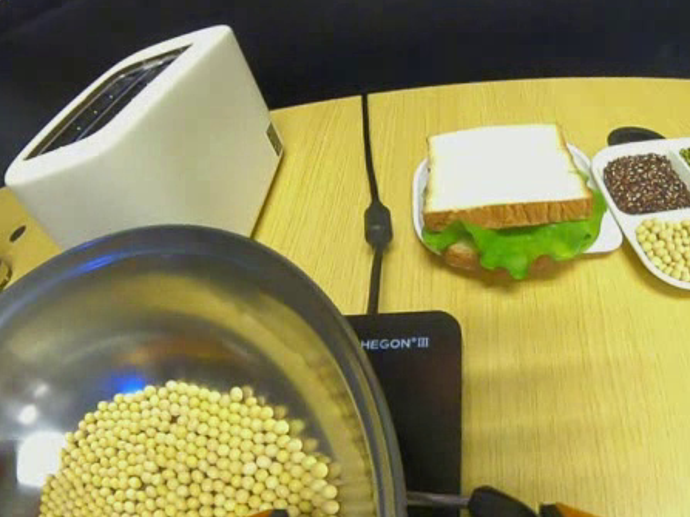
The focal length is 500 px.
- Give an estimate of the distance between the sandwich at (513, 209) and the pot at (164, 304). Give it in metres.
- ~0.198 meters
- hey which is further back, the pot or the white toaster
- the white toaster
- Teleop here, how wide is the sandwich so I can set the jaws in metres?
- ~0.109 meters
